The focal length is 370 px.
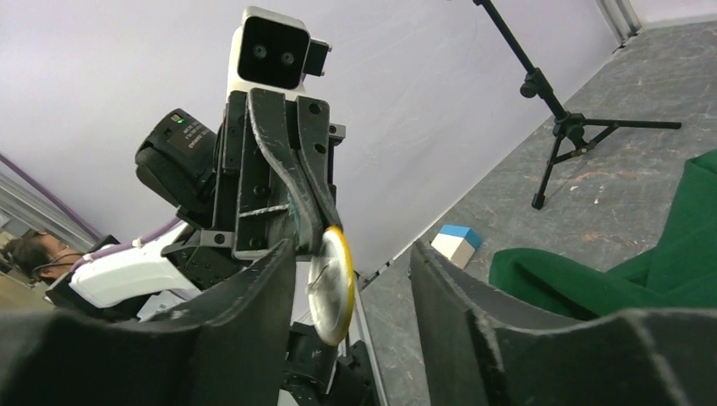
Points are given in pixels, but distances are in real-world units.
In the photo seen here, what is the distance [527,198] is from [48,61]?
2.595ft

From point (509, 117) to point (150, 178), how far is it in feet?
2.175

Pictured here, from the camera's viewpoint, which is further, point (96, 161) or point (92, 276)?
point (96, 161)

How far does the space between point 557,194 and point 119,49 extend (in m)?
0.719

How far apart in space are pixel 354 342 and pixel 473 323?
599 millimetres

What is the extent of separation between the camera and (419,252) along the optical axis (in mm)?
125

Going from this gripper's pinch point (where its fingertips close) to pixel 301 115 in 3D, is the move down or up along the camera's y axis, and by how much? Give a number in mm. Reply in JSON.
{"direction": "up", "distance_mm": 69}

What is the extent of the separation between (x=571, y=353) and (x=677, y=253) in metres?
0.402

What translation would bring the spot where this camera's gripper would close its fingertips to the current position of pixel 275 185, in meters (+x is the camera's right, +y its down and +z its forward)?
(-0.044, -0.027, 0.055)

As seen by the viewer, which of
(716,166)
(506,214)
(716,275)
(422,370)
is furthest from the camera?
(506,214)

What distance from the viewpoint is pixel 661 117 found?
0.477 metres

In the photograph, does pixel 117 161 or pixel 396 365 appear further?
pixel 117 161

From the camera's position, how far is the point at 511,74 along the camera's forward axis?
700mm

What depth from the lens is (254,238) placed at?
0.201m

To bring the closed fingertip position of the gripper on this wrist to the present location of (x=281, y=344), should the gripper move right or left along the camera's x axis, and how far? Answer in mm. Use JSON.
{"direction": "left", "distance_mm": 21}

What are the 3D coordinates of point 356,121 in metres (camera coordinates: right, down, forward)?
(0.000, -0.156, 0.690)

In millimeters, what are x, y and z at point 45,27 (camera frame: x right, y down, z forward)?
(-488, -277, 569)

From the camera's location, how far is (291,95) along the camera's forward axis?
24.8 cm

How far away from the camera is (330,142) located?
243mm

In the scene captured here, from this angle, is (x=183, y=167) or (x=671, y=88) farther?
(x=671, y=88)

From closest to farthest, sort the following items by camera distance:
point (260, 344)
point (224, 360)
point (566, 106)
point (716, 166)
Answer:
point (224, 360), point (260, 344), point (716, 166), point (566, 106)

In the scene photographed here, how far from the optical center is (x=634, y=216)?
41.1cm

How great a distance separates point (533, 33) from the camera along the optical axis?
679 mm

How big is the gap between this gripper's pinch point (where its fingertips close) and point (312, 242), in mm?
17

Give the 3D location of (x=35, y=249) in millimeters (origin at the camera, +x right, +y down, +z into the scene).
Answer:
(-579, 81, 652)

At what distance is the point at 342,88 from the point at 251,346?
0.632 m

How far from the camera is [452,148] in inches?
28.95
